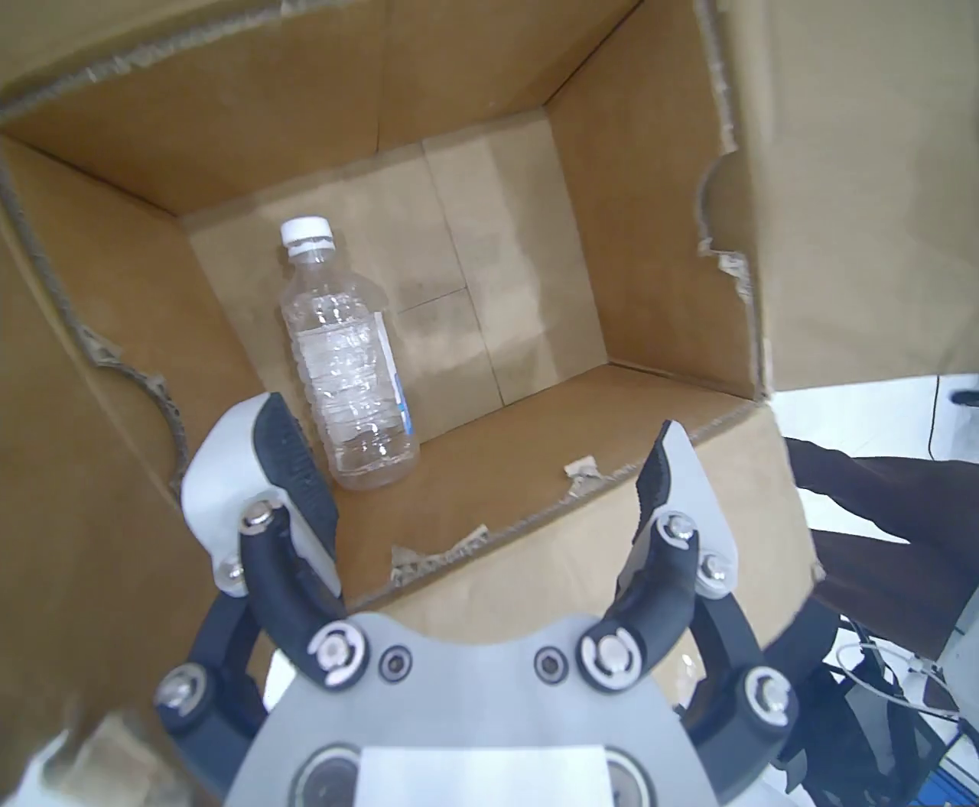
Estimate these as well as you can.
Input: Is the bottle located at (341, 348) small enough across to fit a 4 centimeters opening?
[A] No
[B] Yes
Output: A
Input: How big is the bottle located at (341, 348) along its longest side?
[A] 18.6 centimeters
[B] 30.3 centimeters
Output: A
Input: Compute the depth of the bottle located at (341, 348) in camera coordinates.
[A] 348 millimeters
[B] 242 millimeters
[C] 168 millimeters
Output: B
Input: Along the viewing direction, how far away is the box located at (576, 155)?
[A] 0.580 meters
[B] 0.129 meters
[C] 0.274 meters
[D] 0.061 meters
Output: C
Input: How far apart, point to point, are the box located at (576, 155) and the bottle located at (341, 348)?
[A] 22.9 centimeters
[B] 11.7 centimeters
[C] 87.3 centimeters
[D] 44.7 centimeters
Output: A
